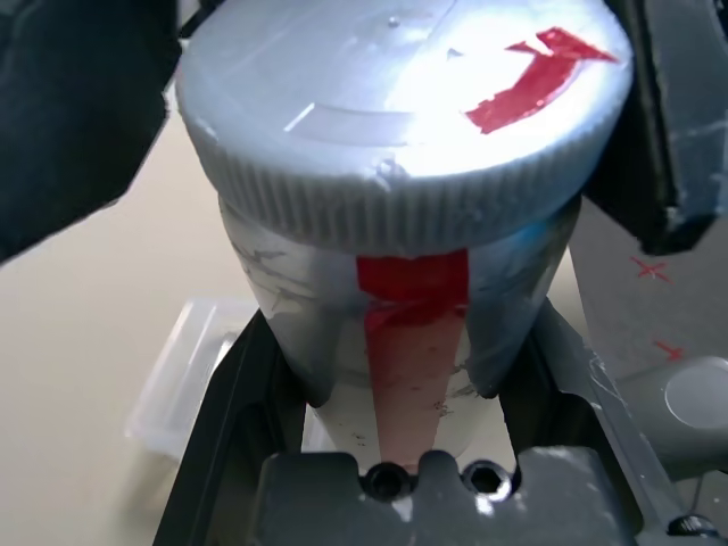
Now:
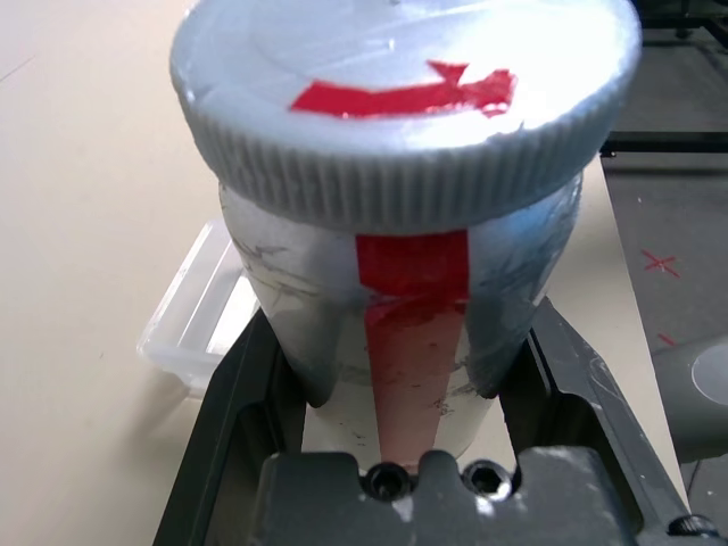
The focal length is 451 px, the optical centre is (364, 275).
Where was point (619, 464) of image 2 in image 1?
on the gripper
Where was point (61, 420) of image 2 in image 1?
[54, 495]
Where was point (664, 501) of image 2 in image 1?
on the gripper
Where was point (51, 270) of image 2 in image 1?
[42, 343]
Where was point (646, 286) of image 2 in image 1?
[638, 294]
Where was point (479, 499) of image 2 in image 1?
on the gripper
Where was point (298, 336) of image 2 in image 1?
on the gripper
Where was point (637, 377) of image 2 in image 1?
hidden
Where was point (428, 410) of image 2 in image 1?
on the gripper
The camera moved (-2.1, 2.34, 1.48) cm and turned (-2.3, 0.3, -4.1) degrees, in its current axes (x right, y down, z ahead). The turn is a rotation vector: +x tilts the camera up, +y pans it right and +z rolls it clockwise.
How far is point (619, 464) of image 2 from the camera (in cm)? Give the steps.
In image 1: it moves with the camera, so can't triangulate
Estimated depth ≈ 6.8 cm
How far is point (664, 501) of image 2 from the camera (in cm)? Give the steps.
In image 1: it moves with the camera, so can't triangulate
Estimated depth ≈ 6.3 cm
